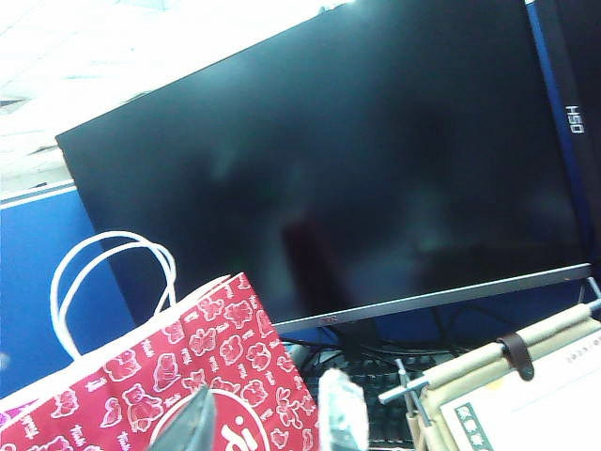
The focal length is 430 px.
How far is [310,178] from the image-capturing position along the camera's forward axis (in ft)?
1.70

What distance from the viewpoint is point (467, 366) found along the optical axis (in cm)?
37.0

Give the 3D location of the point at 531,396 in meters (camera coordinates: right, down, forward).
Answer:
(0.192, 0.146, 0.364)

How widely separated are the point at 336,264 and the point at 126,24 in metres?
4.63

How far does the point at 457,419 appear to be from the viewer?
1.175 feet

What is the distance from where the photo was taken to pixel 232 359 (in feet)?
1.33

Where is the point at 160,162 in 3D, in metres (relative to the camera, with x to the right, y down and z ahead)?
(-0.196, -0.083, 0.576)

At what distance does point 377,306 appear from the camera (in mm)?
537

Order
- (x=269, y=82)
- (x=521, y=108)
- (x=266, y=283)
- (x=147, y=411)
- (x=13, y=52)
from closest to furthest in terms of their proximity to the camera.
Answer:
(x=147, y=411), (x=521, y=108), (x=269, y=82), (x=266, y=283), (x=13, y=52)

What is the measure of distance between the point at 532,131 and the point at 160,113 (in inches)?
17.34

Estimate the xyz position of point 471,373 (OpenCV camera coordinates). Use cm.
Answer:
(14.4, 12.9, 37.1)

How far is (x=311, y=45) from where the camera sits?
47.9 cm

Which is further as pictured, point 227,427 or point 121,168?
point 121,168

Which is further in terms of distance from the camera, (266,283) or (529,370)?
(266,283)

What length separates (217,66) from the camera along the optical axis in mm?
518

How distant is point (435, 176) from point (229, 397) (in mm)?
313

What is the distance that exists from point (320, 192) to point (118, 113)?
0.30 meters

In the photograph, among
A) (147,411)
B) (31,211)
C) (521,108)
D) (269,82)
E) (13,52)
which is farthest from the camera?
(13,52)

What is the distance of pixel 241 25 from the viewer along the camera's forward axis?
13.474 ft

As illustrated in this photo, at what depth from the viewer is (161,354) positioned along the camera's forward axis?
1.215ft

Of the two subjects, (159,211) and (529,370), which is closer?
(529,370)

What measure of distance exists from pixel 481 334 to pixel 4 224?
0.82m

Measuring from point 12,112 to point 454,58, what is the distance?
16.694ft
